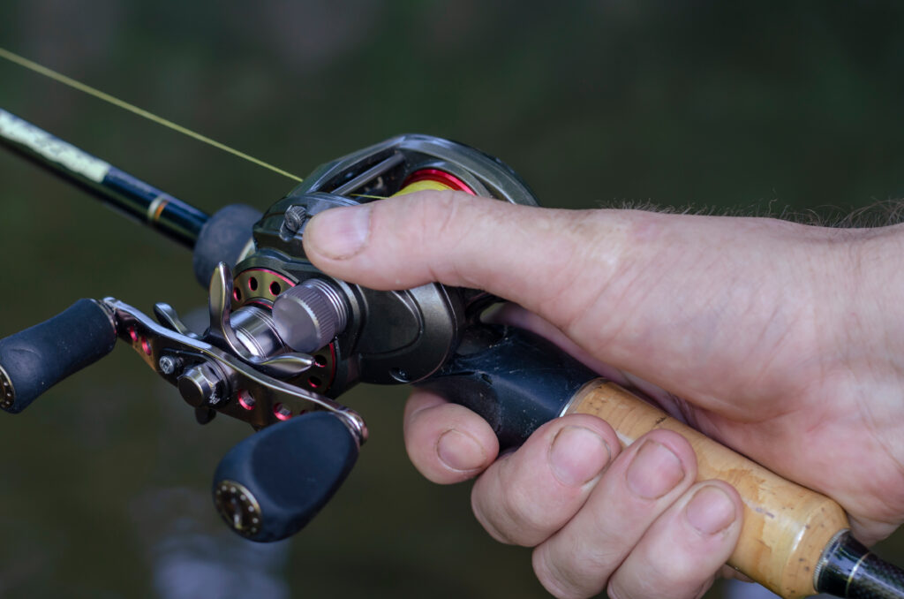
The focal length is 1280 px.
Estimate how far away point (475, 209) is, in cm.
29.5
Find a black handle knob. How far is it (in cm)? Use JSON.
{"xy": [284, 475], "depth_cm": 25.5}
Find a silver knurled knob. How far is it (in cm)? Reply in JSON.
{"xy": [310, 314], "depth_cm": 28.6}
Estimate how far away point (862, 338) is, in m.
0.31
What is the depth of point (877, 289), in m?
0.31
